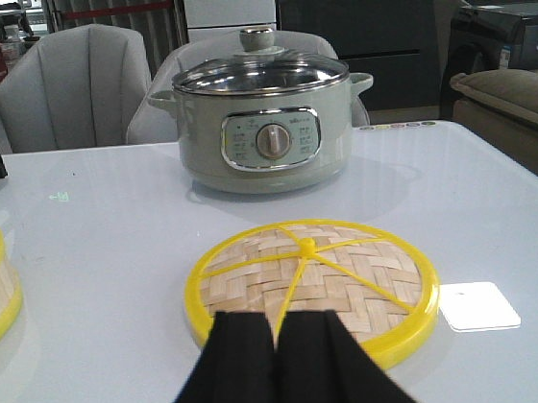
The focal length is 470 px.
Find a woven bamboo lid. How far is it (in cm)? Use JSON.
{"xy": [352, 269], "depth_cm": 39.8}
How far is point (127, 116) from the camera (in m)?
1.42
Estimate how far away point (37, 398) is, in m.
0.34
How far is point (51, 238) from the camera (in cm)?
56.0
